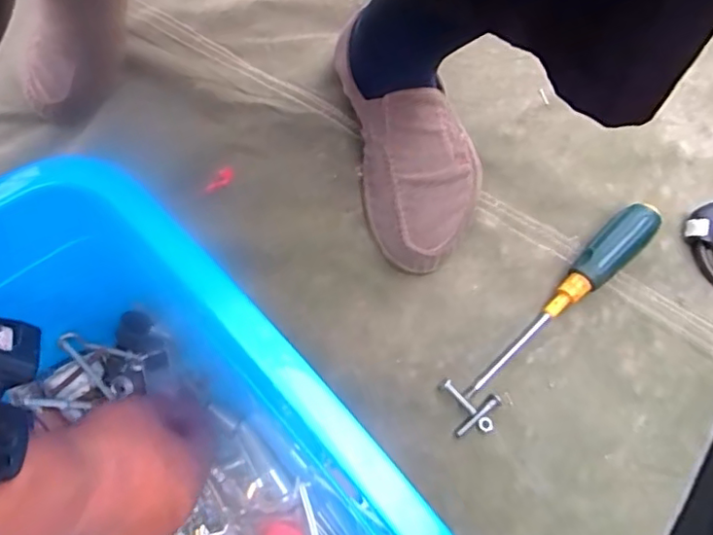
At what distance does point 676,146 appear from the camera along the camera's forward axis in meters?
0.566

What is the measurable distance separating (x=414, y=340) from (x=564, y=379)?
0.114m

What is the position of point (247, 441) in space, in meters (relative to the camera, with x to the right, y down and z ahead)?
(-0.079, 0.121, 0.416)

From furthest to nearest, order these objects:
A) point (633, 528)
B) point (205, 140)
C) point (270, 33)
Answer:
point (270, 33) > point (205, 140) > point (633, 528)

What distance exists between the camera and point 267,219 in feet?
1.617

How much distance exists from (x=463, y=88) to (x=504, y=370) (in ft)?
0.894

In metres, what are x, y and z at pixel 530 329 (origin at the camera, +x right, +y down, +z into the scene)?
(0.134, 0.045, 0.484)

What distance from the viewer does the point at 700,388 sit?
1.615 ft

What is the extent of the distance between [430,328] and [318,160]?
18.1 cm

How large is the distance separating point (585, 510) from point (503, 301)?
0.154 metres

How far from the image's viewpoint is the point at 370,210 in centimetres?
50.0

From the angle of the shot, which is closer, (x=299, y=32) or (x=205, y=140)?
(x=205, y=140)

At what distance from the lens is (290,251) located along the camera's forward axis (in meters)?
0.485

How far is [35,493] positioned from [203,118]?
37.4cm

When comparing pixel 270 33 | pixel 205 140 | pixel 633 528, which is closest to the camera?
pixel 633 528

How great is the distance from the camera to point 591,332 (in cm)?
50.0

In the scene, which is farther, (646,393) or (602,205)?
(602,205)

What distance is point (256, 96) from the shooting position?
1.765 feet

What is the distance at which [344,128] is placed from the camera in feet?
1.759

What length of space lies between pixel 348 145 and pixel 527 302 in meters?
0.205

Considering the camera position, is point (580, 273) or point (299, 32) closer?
point (580, 273)

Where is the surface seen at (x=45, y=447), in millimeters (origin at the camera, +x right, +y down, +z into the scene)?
(-140, 80, 251)

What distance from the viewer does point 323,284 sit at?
1.560 ft
